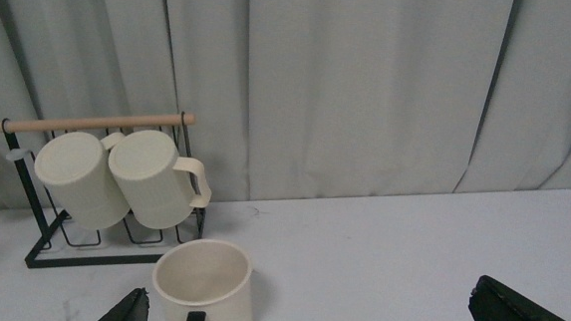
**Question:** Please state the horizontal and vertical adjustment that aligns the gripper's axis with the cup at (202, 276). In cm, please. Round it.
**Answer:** To center the cup at (202, 276) on the tool axis, the gripper moves 7 centimetres to the left and 22 centimetres down.

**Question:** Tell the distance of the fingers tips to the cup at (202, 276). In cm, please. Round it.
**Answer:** The separation between the fingertips and the cup at (202, 276) measures 35 centimetres.

